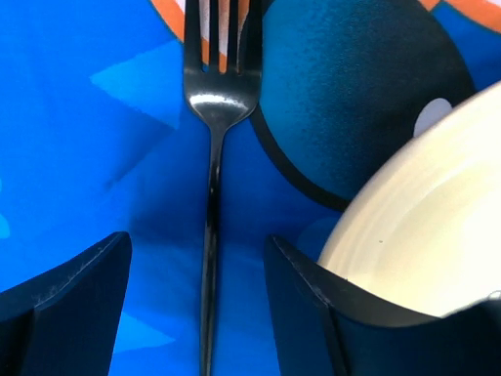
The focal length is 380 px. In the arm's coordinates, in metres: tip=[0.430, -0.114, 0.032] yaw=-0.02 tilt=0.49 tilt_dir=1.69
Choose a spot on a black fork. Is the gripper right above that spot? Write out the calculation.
Black fork: pixel (213, 182)
Spot straight below the gripper: (198, 234)
Offset right in the picture ≈ 0.007 m
Offset up in the picture ≈ 0.024 m
Picture right, in the arm's axes = (cos(yaw), sin(yaw)) = (cos(-0.02), sin(-0.02)) = (1.000, -0.020)
Picture up, in the arm's axes = (-sin(yaw), cos(yaw)) = (0.020, 1.000)
Move = offset right * picture right + offset up * picture up = 0.007 * (1.000, -0.020) + 0.024 * (0.020, 1.000) = (0.007, 0.024) m
Goal = tip + move = (0.430, -0.114) + (0.007, 0.024) = (0.437, -0.090) m
Length of the move = sqrt(0.007^2 + 0.024^2) = 0.025 m
Lined up (within 0.02 m)? 0.025 >= 0.02, so no
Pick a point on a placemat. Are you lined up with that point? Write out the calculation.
Placemat: pixel (29, 133)
Spot straight below the gripper: (198, 234)
Offset right in the picture ≈ -0.064 m
Offset up in the picture ≈ 0.041 m
Picture right, in the arm's axes = (cos(yaw), sin(yaw)) = (cos(-0.02), sin(-0.02)) = (1.000, -0.020)
Picture up, in the arm's axes = (-sin(yaw), cos(yaw)) = (0.020, 1.000)
Move = offset right * picture right + offset up * picture up = -0.064 * (1.000, -0.020) + 0.041 * (0.020, 1.000) = (-0.063, 0.042) m
Goal = tip + move = (0.430, -0.114) + (-0.063, 0.042) = (0.367, -0.072) m
Length of the move = sqrt((-0.063)^2 + 0.042^2) = 0.076 m
Lined up (within 0.02 m)? 0.076 >= 0.02, so no
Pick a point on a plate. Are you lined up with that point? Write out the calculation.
Plate: pixel (449, 240)
Spot straight below the gripper: (198, 234)
Offset right in the picture ≈ 0.093 m
Offset up in the picture ≈ 0.006 m
Picture right, in the arm's axes = (cos(yaw), sin(yaw)) = (cos(-0.02), sin(-0.02)) = (1.000, -0.020)
Picture up, in the arm's axes = (-sin(yaw), cos(yaw)) = (0.020, 1.000)
Move = offset right * picture right + offset up * picture up = 0.093 * (1.000, -0.020) + 0.006 * (0.020, 1.000) = (0.093, 0.004) m
Goal = tip + move = (0.430, -0.114) + (0.093, 0.004) = (0.523, -0.110) m
Length of the move = sqrt(0.093^2 + 0.004^2) = 0.093 m
Lined up (within 0.02 m)? 0.093 >= 0.02, so no
